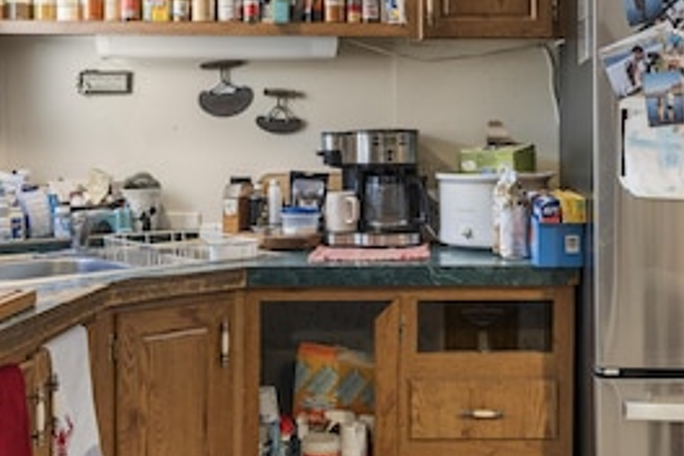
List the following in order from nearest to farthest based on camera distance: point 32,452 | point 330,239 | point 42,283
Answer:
point 32,452, point 42,283, point 330,239

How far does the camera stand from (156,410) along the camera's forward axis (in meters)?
2.54

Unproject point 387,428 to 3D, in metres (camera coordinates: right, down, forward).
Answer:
(0.12, 0.51, 2.67)

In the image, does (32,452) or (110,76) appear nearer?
(32,452)

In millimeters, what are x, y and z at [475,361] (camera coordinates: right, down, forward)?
(346, 340, 2628)

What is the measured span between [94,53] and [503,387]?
1.70 m

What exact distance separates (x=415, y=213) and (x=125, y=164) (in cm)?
98

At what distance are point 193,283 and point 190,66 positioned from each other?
99 cm

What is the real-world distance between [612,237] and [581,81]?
46 cm

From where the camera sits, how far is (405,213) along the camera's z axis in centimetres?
298

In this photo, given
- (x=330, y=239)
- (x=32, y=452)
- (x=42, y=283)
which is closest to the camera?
(x=32, y=452)

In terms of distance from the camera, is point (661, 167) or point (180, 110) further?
point (180, 110)

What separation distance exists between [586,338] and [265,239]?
0.98 meters

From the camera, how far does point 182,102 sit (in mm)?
3333

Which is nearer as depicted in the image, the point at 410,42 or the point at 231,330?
the point at 231,330

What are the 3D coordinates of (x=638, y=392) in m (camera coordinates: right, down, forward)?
(0.68, 0.38, 2.32)

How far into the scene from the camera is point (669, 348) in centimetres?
229

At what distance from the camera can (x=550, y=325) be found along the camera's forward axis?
103 inches

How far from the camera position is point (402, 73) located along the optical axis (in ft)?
10.7

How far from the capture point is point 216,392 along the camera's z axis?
8.68 ft

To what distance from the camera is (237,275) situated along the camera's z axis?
2.65m

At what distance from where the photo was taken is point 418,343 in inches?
105

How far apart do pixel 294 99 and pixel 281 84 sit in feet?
0.21
